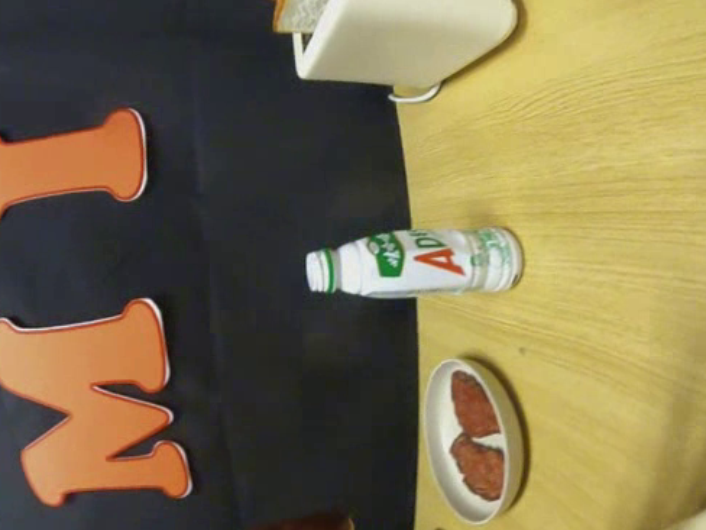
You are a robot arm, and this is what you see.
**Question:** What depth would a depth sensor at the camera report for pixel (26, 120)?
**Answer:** 56.1 cm

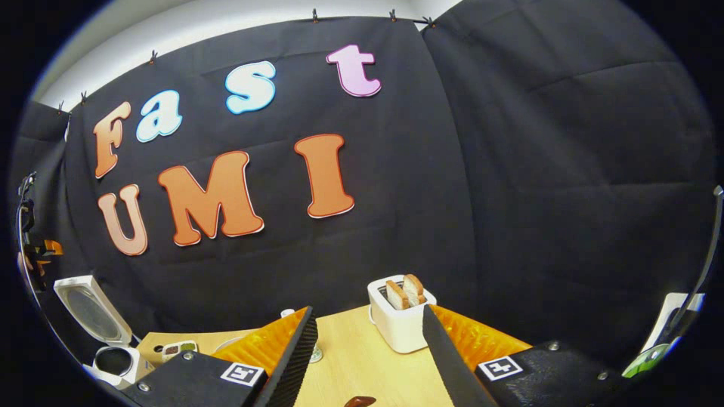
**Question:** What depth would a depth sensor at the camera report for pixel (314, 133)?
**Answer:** 78.3 cm

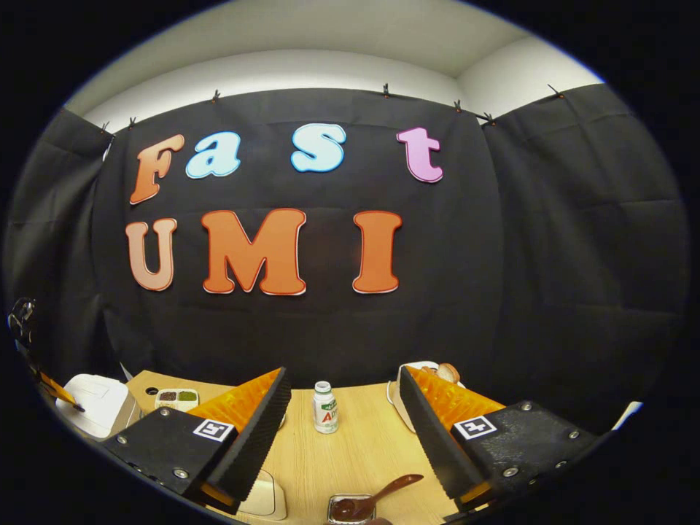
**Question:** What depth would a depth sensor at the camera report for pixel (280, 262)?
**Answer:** 71.8 cm

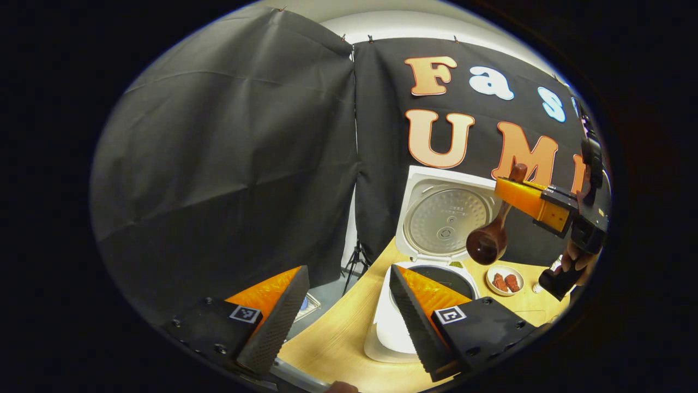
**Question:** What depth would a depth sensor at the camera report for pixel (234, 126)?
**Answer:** 36.5 cm

